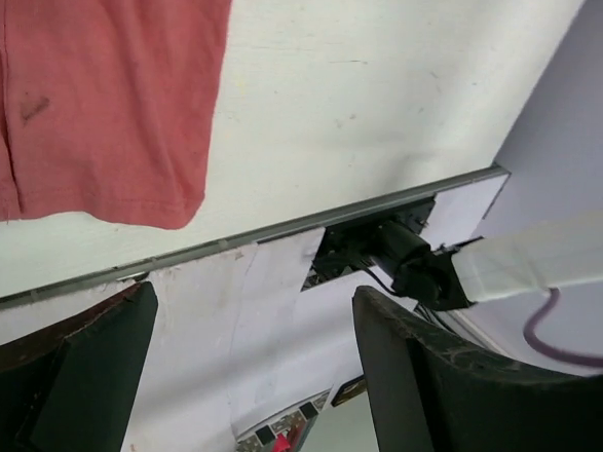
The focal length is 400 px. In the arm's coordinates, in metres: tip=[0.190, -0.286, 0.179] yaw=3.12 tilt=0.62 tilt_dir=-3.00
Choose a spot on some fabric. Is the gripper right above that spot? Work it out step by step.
Fabric: at (81, 98)
Spot straight below the gripper: (110, 123)
Gap right in the picture ≈ -0.011 m
Gap up in the picture ≈ 0.019 m
Picture right, in the arm's axes = (cos(yaw), sin(yaw)) = (cos(3.12), sin(3.12)) = (-1.000, 0.022)
Picture up, in the arm's axes = (-sin(yaw), cos(yaw)) = (-0.022, -1.000)
Move = gap right × picture right + gap up × picture up = -0.011 × (-1.000, 0.022) + 0.019 × (-0.022, -1.000) = (0.011, -0.019) m
Goal = tip + move = (0.190, -0.286) + (0.011, -0.019) = (0.201, -0.305) m
Distance to move = √(0.011² + (-0.019)²) = 0.022 m
Lined up (within 0.02 m)? 0.022 ≥ 0.02, so no
